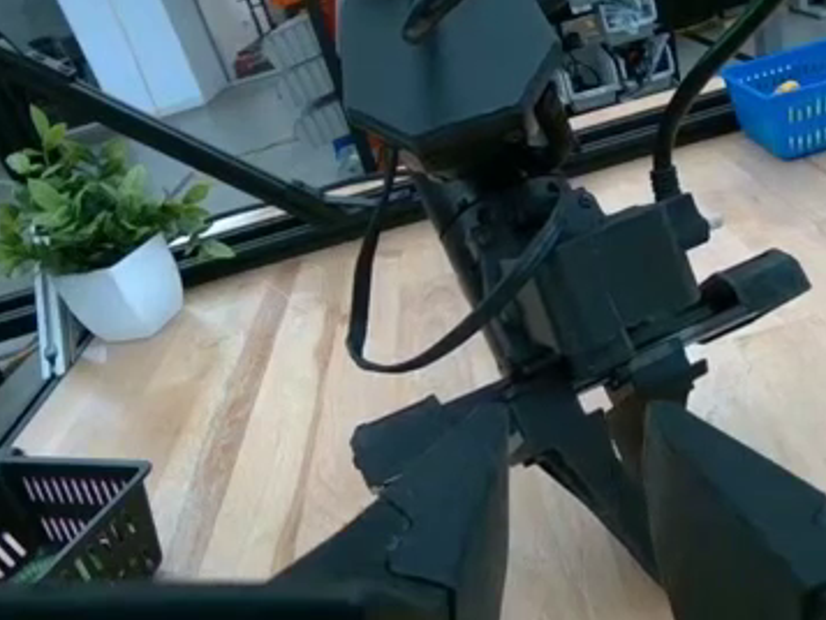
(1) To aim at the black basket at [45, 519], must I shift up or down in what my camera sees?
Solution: down
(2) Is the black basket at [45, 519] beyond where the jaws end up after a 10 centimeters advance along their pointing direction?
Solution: yes
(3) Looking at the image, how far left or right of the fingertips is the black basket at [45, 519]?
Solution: left: 24.3 centimeters
